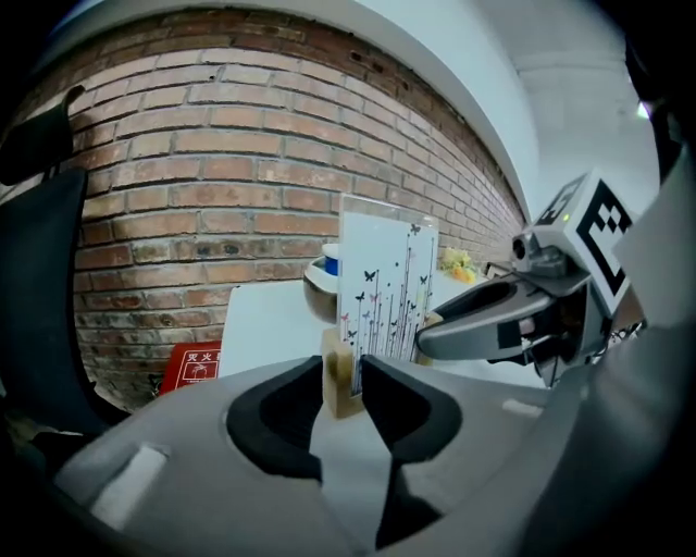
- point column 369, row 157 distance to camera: 39cm.
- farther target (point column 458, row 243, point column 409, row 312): Point column 458, row 243.
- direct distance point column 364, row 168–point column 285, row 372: 48cm.
